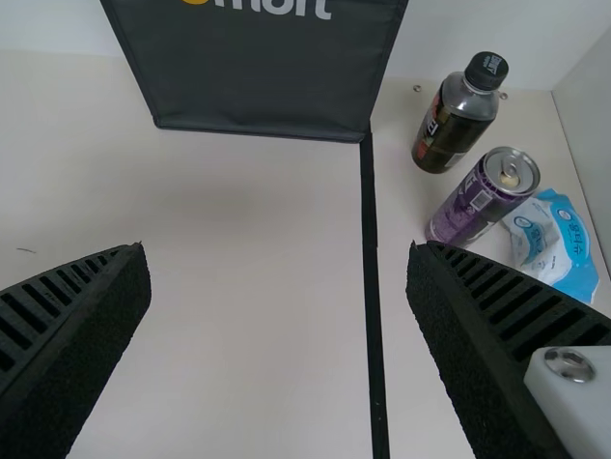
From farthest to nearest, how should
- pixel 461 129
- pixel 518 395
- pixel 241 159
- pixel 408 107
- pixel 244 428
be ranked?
pixel 408 107 > pixel 241 159 > pixel 461 129 > pixel 244 428 > pixel 518 395

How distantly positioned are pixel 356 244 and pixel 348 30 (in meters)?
0.241

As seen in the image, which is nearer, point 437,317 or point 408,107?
point 437,317

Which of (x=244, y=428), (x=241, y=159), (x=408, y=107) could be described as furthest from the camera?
(x=408, y=107)

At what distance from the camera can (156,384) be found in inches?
15.41

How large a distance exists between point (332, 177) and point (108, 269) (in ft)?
1.421

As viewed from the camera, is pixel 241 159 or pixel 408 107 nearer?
pixel 241 159

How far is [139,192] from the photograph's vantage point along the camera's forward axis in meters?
0.483

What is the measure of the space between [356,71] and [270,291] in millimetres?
271

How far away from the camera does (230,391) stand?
0.394 metres

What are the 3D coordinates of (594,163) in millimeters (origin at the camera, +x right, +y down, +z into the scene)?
(400, -91, 519)

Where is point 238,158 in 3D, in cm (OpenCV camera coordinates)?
(-9.0, -9.6, 51.5)

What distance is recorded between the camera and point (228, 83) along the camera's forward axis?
1.492ft

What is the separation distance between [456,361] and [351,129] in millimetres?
471

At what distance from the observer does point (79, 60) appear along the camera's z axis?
569 mm

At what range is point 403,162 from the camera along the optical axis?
0.532 meters

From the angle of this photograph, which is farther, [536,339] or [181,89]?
[181,89]

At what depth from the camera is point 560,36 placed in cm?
53.1

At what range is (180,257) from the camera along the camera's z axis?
1.480ft

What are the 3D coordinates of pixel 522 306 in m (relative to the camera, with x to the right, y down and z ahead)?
(0.046, 0.016, 0.079)

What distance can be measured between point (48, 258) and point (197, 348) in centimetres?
20.9

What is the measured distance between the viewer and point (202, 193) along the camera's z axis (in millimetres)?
489

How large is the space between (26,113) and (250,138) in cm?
31.4
